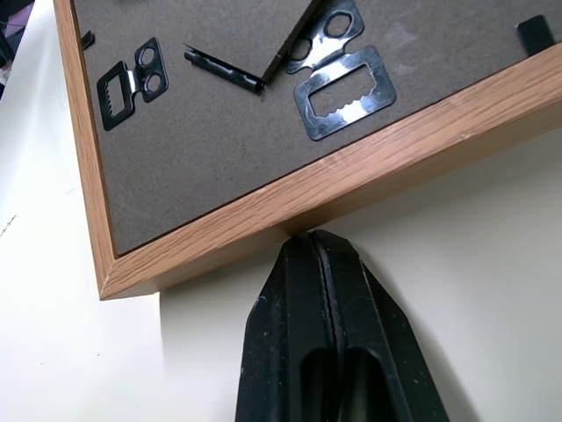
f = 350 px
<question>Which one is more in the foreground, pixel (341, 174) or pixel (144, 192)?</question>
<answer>pixel (341, 174)</answer>
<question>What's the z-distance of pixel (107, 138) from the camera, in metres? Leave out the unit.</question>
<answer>0.115</answer>
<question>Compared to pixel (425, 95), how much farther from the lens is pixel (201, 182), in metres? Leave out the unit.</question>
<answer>0.023</answer>
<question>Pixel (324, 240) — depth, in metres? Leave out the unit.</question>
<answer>0.080</answer>
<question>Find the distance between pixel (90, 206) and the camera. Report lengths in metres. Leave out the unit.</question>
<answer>0.109</answer>
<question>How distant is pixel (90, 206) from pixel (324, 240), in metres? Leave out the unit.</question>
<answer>0.077</answer>
